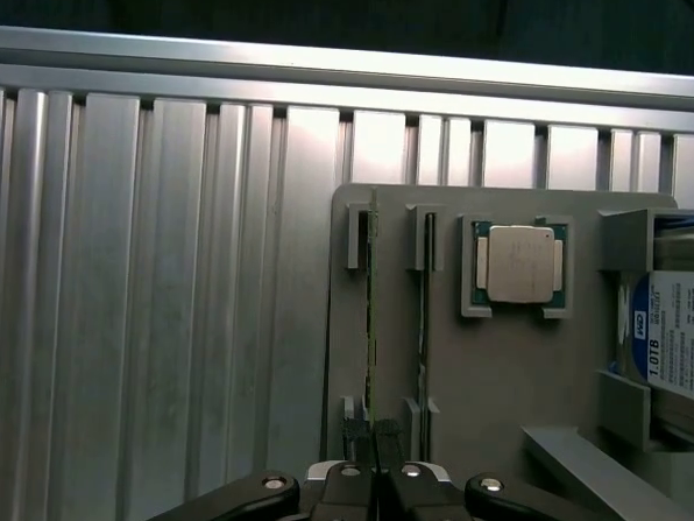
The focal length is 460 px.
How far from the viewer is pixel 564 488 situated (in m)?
0.268

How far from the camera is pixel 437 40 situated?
113.7 centimetres

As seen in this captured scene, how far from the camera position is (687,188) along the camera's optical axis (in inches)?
11.05

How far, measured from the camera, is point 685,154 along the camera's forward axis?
0.281 metres

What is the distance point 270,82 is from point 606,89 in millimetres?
206

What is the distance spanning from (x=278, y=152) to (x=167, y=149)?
0.217 ft

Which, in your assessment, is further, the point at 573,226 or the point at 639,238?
the point at 573,226

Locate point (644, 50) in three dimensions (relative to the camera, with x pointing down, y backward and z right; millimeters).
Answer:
(-541, -1166, 767)

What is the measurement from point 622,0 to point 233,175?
1.339m

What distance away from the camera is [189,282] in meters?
0.271

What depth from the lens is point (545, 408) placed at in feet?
0.886

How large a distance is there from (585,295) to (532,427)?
0.084 m

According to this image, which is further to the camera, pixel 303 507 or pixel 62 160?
pixel 62 160

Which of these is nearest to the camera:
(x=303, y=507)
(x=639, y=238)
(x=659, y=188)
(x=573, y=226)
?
(x=303, y=507)

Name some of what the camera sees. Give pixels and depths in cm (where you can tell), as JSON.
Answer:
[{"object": "grey holder", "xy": [489, 385], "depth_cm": 26.8}, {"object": "ram", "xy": [370, 314]}, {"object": "processor chip", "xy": [518, 265], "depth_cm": 25.6}, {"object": "hard drive", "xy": [680, 349], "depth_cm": 21.7}]

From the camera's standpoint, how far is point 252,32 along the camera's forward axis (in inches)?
43.94

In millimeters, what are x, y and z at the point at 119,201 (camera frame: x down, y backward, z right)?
(-35, -270, -135)

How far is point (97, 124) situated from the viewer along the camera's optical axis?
10.62 inches
